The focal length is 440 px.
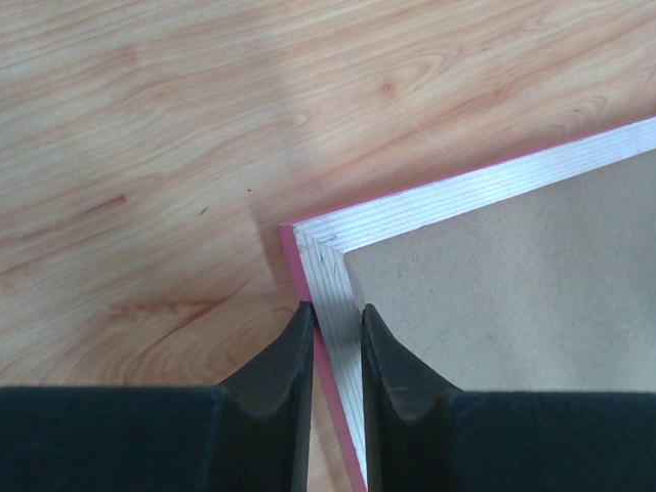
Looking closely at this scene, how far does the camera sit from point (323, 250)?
146mm

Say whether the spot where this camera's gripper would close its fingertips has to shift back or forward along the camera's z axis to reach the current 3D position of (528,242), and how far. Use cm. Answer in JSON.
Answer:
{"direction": "forward", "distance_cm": 3.5}

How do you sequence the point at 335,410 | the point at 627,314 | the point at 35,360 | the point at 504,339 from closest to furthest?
1. the point at 35,360
2. the point at 335,410
3. the point at 504,339
4. the point at 627,314

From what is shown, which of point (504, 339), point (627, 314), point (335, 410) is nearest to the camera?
point (335, 410)

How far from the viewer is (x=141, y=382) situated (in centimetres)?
14.2

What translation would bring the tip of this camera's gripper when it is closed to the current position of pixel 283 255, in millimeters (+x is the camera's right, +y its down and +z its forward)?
(-20, -17, 7)

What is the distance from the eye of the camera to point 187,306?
5.74 inches

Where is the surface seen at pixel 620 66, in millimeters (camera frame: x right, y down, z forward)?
(143, -88, 210)

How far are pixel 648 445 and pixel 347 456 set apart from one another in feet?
0.478

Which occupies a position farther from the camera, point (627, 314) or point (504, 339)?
point (627, 314)

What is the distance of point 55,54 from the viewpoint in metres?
0.130

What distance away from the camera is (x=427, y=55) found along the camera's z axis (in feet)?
0.565

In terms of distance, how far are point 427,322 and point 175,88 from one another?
121 mm

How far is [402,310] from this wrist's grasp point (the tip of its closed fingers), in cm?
3.0

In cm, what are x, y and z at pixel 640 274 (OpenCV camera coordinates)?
(15.1, 1.4, 20.7)

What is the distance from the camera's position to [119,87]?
5.34 inches

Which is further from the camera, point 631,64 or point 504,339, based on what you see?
point 631,64

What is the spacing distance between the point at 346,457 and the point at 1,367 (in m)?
0.115

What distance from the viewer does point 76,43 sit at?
0.131 meters

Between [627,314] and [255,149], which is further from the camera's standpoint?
[627,314]

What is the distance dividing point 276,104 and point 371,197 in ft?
0.151

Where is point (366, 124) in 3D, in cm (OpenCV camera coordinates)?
(1.4, -4.5, 16.5)

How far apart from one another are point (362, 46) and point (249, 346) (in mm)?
115

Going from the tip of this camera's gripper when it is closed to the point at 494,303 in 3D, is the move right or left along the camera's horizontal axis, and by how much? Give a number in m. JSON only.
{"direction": "right", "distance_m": 0.065}

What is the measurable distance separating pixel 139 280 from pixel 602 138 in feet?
0.630

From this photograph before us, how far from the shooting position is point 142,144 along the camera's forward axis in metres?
0.139

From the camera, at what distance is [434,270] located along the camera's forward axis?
0.558 ft
